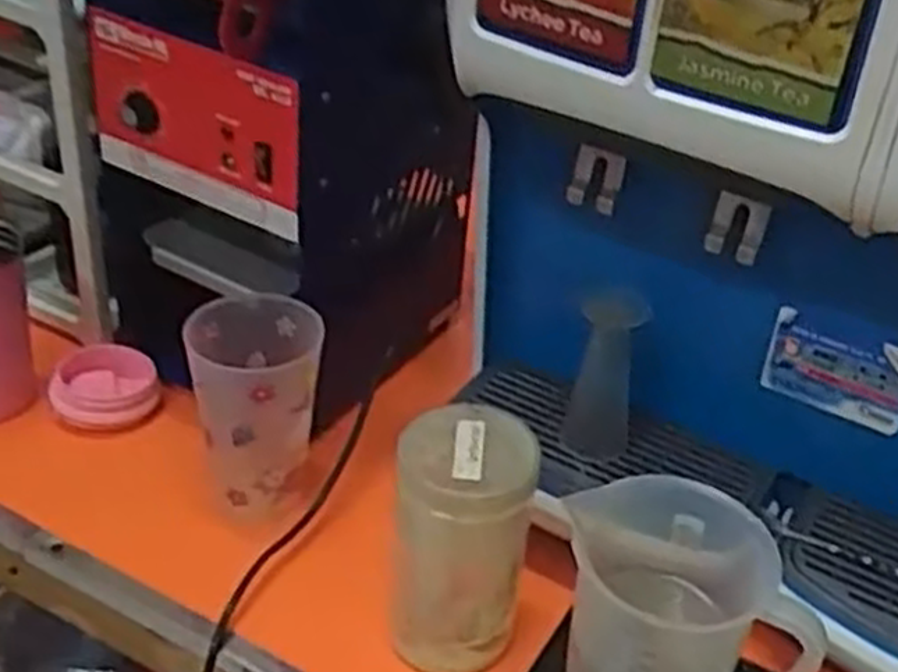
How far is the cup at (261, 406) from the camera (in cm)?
79.7
